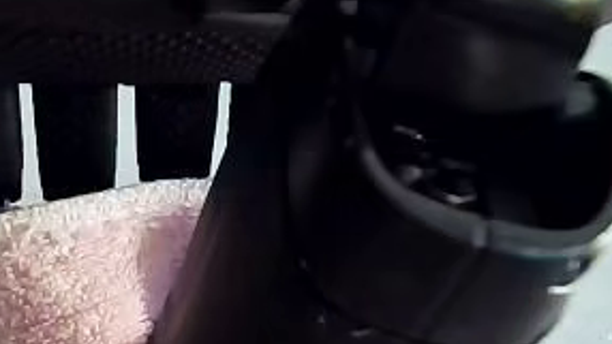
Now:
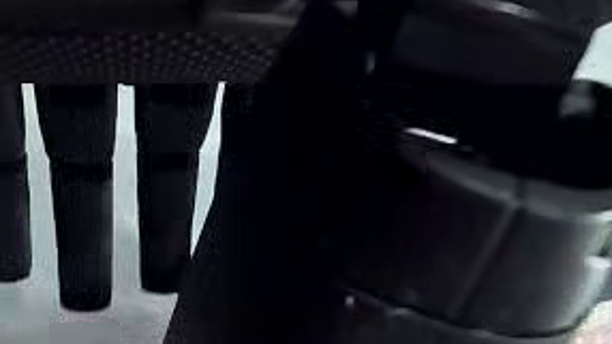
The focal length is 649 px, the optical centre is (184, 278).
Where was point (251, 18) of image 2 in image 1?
on the gripper
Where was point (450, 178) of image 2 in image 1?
on the gripper
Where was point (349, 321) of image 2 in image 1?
on the gripper
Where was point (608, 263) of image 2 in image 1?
on the gripper
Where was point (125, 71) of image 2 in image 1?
on the gripper
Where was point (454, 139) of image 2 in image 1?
on the gripper
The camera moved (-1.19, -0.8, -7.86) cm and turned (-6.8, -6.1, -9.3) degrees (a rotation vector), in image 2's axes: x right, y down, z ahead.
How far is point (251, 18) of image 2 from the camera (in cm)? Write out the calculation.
In image 1: it moves with the camera, so can't triangulate
Estimated depth ~ 5.6 cm
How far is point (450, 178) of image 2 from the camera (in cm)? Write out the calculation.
In image 1: it moves with the camera, so can't triangulate
Estimated depth ~ 4.8 cm
